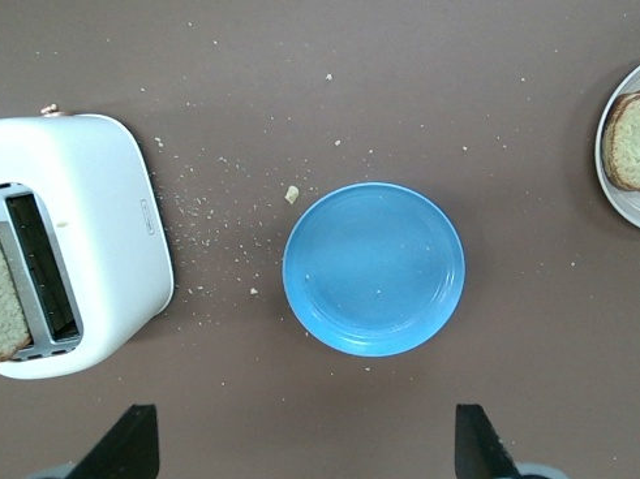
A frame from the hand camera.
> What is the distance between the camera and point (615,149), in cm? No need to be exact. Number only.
50
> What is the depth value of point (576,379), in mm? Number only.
587
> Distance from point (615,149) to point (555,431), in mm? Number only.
343
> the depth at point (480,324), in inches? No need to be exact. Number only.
23
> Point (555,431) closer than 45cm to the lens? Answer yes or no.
no
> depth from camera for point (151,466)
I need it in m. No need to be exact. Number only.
0.15
